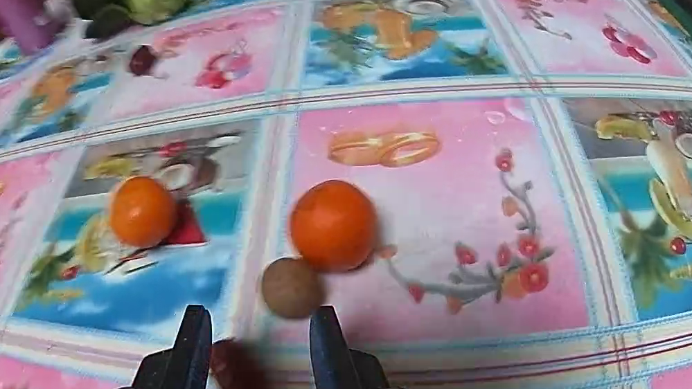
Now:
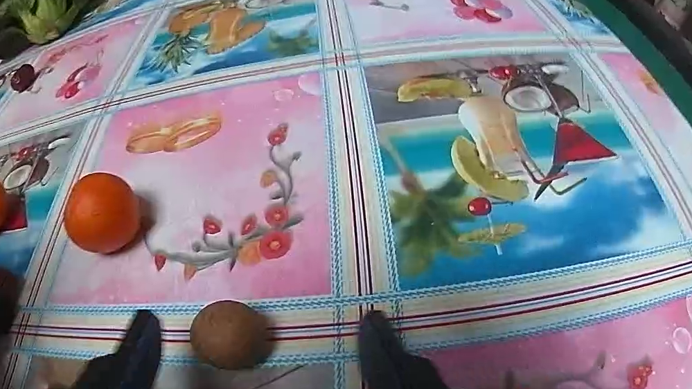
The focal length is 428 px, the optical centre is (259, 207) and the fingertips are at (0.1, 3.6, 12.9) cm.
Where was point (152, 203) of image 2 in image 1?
[379, 224]
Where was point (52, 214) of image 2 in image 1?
[243, 228]
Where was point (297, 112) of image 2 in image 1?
[515, 138]
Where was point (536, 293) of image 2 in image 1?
out of view
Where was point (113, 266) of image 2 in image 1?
[355, 297]
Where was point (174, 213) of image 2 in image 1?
[413, 238]
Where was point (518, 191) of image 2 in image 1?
out of view
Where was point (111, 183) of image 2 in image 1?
[352, 197]
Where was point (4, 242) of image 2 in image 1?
[173, 259]
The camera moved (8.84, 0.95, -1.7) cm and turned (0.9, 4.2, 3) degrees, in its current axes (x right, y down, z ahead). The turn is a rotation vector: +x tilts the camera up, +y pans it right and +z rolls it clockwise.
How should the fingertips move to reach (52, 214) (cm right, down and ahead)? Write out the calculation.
In image 1: (243, 228)
Lens distortion: too large to triangulate
Estimated depth ~ 20.5 cm
Right of the camera ~ -10.8 cm
Down from the camera ~ 0.4 cm
Offset = (right, down, depth) - fingertips = (-10.8, 0.4, 20.5) - (0.1, 3.6, 12.9) = (-10.9, -3.2, 7.6) cm
Between the fingers? no
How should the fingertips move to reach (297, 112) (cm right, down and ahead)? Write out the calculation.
In image 1: (515, 138)
Lens distortion: too large to triangulate
Estimated depth ~ 20.2 cm
Right of the camera = (x - centre x) * depth / focal length = (297 - 259) * 20.2 / 428 = 1.8 cm
Down from the camera = (y - centre y) * depth / focal length = (112 - 207) * 20.2 / 428 = -4.5 cm
Offset = (right, down, depth) - fingertips = (1.8, -4.5, 20.2) - (0.1, 3.6, 12.9) = (1.7, -8.1, 7.3) cm
Between the fingers? no
